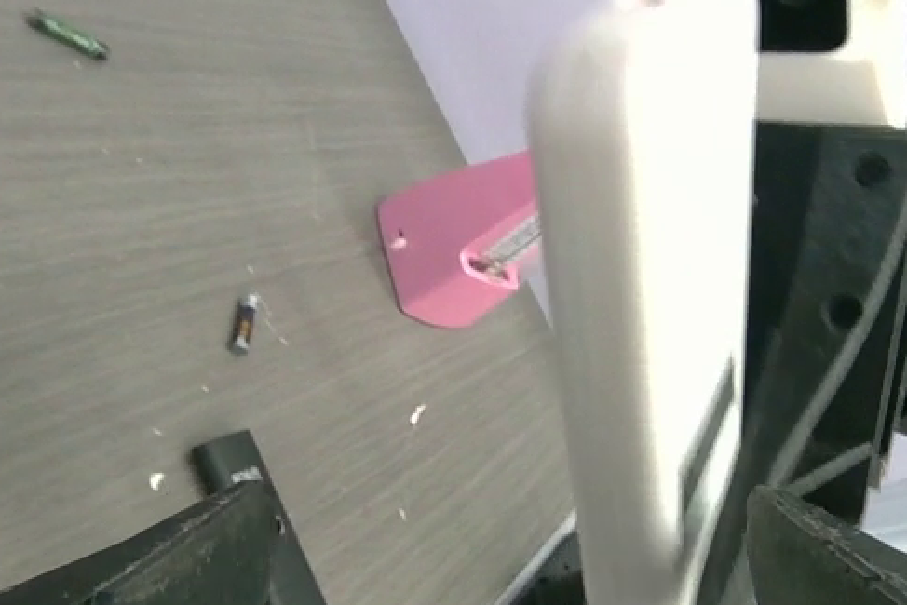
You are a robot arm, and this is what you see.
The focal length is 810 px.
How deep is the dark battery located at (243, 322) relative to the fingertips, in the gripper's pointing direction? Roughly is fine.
About 28cm along the axis.
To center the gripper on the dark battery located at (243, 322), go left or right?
Easy: left.
